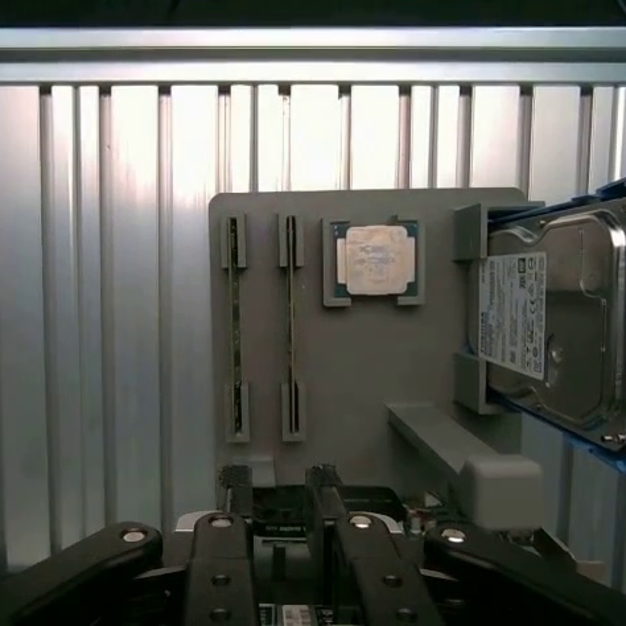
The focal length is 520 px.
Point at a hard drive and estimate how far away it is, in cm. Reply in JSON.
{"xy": [569, 329], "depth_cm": 22.7}
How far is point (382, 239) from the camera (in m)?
0.327
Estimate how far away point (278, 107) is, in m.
0.345
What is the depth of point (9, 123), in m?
0.347
